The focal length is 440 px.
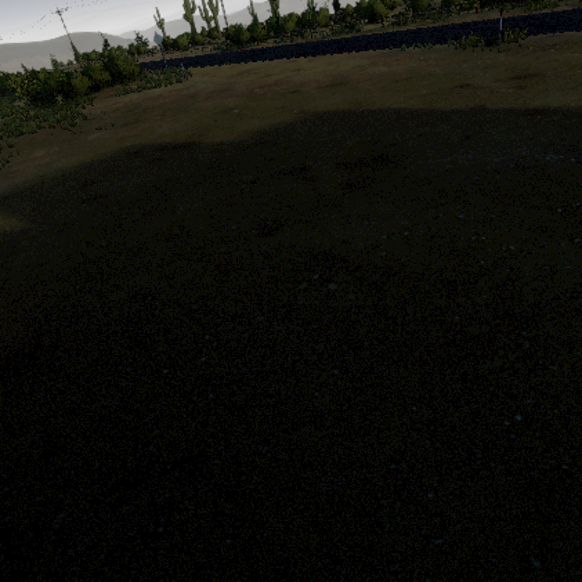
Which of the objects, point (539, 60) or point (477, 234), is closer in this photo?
point (477, 234)

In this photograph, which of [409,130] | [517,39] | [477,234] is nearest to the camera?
[477,234]

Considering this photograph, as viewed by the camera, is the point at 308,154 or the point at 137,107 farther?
the point at 137,107

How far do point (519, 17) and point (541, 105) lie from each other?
19.3 m

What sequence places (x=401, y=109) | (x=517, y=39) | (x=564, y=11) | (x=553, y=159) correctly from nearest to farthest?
1. (x=553, y=159)
2. (x=401, y=109)
3. (x=517, y=39)
4. (x=564, y=11)

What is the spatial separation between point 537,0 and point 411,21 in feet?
29.1

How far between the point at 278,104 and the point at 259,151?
605 centimetres

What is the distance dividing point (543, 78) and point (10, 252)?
1365 centimetres

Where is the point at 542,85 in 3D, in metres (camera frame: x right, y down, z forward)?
(6.64, -5.41, 11.55)

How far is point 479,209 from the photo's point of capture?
6.17 m

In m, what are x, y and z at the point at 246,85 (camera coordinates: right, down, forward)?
(-2.04, -9.90, 22.23)

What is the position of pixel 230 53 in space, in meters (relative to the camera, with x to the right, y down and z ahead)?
(-5.31, -21.40, 41.91)

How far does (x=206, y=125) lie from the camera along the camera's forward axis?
1590 cm

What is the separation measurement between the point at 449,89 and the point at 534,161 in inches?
281

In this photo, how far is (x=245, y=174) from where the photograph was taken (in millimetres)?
10019

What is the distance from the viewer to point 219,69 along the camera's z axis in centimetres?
3024

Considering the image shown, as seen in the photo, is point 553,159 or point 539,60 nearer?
point 553,159

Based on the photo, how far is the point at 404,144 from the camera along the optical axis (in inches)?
376

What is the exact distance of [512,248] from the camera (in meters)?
5.09

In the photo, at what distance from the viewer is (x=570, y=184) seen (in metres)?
6.26

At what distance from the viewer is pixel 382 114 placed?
12204 millimetres

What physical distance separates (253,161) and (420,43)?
16.0m

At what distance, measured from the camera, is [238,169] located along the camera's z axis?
10.5m
